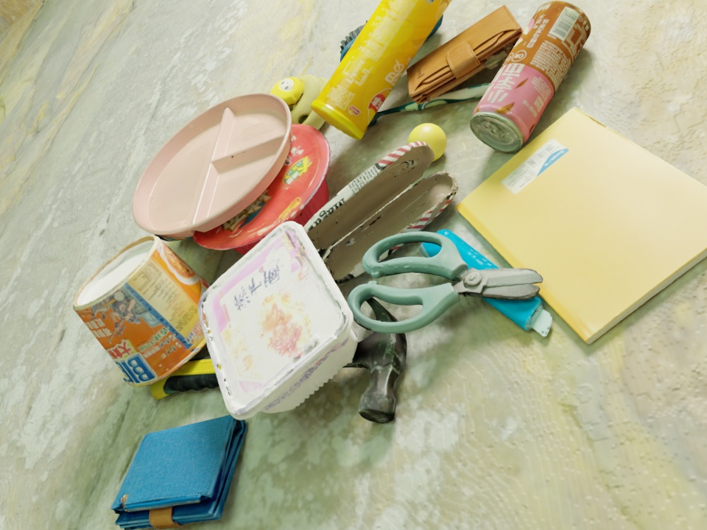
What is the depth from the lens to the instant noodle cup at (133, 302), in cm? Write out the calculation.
Edge pixels: (110, 259), (190, 359)
Actual size across the view ≈ 14.6 cm
Apparent size = √((190 - 110)² + (359 - 259)²) = 128 px
Focal length ≈ 680 px
Distance from the camera = focal length · actual size / apparent size = 680 · 14.6 / 128 = 77.6 cm
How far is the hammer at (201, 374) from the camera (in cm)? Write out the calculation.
Edge pixels: (150, 386), (394, 414)
Actual size across the view ≈ 24.8 cm
Apparent size = √((394 - 150)² + (414 - 386)²) = 246 px
Distance from the camera = focal length · actual size / apparent size = 680 · 24.8 / 246 = 68.6 cm
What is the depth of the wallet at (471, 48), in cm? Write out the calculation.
Edge pixels: (408, 94), (518, 22)
Actual size across the view ≈ 14.5 cm
Apparent size = √((518 - 408)² + (94 - 22)²) = 131 px
Distance from the camera = focal length · actual size / apparent size = 680 · 14.5 / 131 = 75.3 cm
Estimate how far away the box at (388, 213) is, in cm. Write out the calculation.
Edge pixels: (324, 263), (448, 173)
Actual size across the view ≈ 15.2 cm
Apparent size = √((448 - 324)² + (263 - 173)²) = 153 px
Distance from the camera = focal length · actual size / apparent size = 680 · 15.2 / 153 = 67.6 cm
